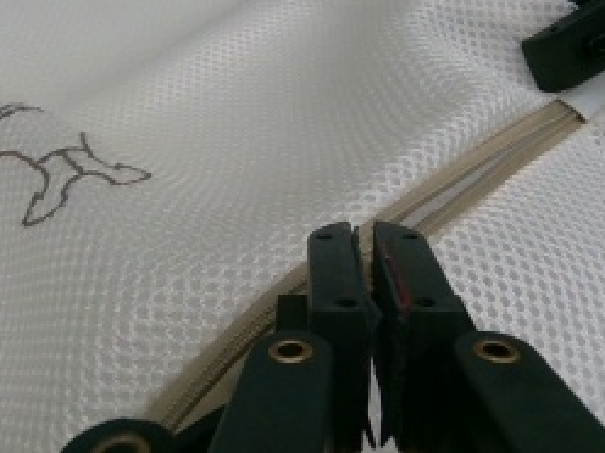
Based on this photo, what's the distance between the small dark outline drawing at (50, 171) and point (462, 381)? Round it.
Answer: 7 inches
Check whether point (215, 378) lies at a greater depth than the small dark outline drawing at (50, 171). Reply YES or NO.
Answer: NO
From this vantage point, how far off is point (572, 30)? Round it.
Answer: 8 inches
